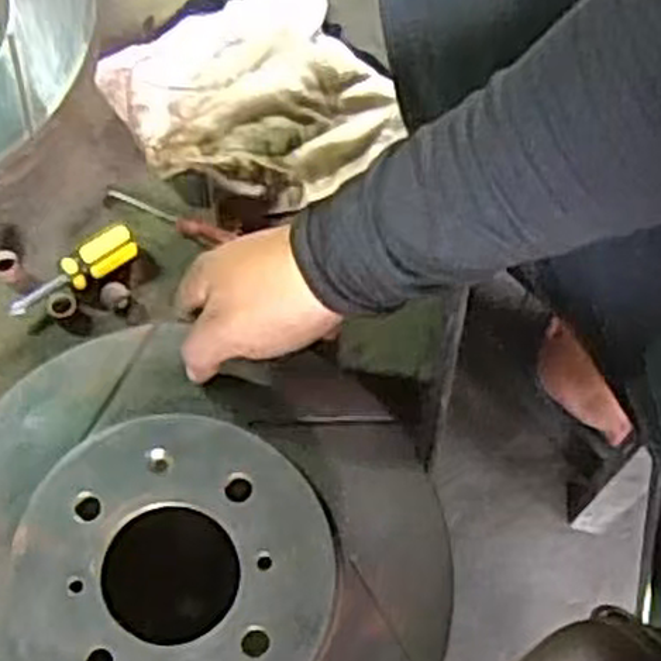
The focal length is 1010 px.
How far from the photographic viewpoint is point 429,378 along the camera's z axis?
1.865 feet

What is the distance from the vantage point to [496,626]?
73.3 cm

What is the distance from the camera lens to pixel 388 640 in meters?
0.462

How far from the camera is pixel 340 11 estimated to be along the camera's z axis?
689 mm

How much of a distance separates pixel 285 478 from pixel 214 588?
0.092m

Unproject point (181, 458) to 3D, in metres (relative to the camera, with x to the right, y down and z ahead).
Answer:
(-0.070, 0.061, 0.467)

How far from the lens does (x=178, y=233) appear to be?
592mm

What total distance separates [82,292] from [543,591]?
1.348 feet

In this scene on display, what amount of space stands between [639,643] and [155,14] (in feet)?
1.695

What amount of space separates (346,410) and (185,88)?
0.254m

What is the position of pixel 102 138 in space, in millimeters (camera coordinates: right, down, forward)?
(-139, -113, 629)

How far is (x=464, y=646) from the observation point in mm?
722

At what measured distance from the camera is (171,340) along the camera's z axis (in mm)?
506

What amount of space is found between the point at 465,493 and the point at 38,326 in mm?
363

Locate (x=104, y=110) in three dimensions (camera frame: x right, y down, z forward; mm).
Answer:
(-138, -130, 633)

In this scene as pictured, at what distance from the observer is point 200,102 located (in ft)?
2.062

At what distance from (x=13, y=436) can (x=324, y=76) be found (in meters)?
0.282

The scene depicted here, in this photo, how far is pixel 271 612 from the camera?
441 mm
